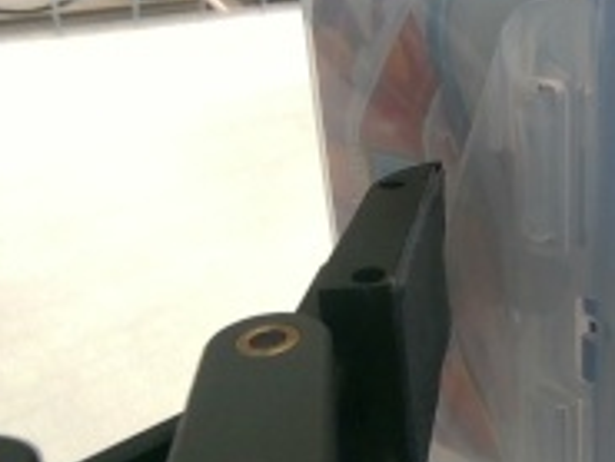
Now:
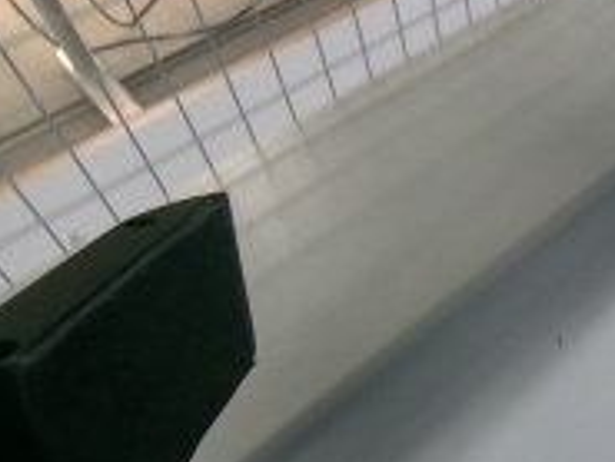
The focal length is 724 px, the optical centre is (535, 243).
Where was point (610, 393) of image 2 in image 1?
out of view
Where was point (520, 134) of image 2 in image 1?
hidden
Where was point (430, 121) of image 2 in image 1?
hidden
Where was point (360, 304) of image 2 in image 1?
out of view
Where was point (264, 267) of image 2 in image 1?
out of view
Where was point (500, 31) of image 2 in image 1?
hidden
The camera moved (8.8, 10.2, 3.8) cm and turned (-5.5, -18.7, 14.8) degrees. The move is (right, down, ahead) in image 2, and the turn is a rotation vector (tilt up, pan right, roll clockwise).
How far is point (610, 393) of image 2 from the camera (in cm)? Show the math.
In image 1: out of view, so can't triangulate
Estimated depth ≈ 28.3 cm
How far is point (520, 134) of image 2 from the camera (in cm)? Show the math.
In image 1: hidden, so can't triangulate
Estimated depth ≈ 36.9 cm
